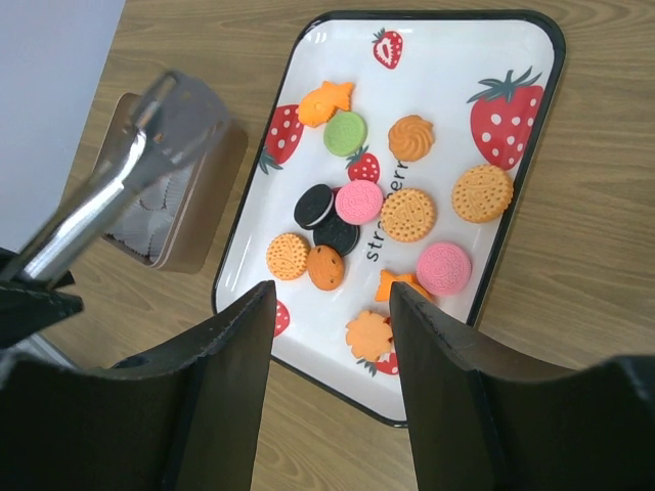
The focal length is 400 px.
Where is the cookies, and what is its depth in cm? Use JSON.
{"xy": [408, 214], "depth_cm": 34.2}
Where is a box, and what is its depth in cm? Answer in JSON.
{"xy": [210, 220], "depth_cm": 45.5}
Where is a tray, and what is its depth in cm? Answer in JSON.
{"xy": [450, 61], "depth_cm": 35.2}
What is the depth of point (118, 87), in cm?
60.9
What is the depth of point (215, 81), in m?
0.502
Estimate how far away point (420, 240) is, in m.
0.344
